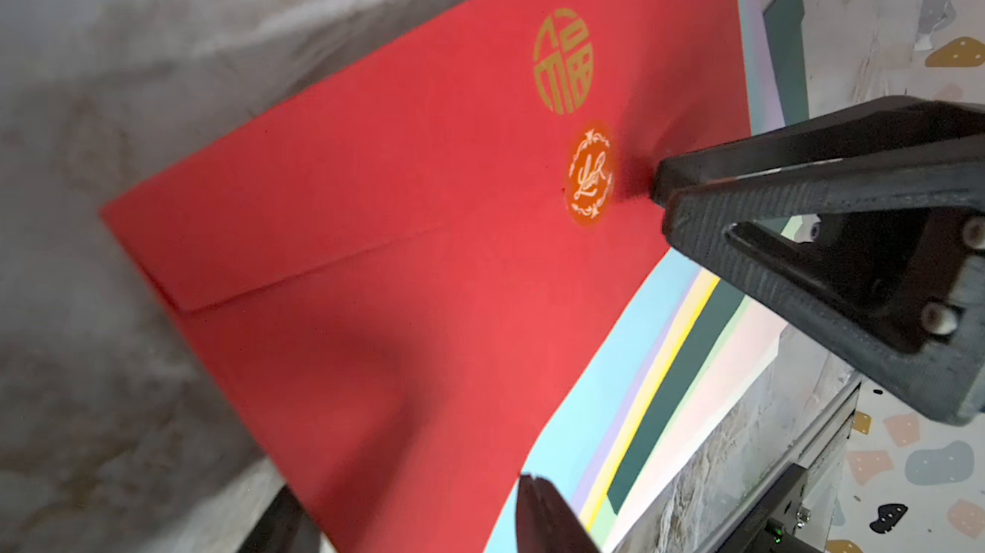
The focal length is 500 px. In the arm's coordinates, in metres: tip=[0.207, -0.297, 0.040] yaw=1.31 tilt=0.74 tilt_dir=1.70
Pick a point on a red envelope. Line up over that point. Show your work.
Red envelope: pixel (410, 221)
Where the gripper would land: (365, 455)
Offset right in the image ~ 0.015 m
Offset up in the image ~ 0.046 m
Image right, in the arm's axes = (cos(yaw), sin(yaw)) = (cos(1.31), sin(1.31)) = (0.258, 0.966)
Image up, in the arm's axes = (-sin(yaw), cos(yaw)) = (-0.966, 0.258)
Move = offset right * image right + offset up * image up = 0.015 * (0.258, 0.966) + 0.046 * (-0.966, 0.258) = (-0.041, 0.026) m
New position = tip + move = (0.207, -0.297) + (-0.041, 0.026) = (0.166, -0.271) m
Length of the move = sqrt((-0.041)**2 + 0.026**2) = 0.049 m
Lined up before the move (within 0.02 m)? 0.049 >= 0.02, so no
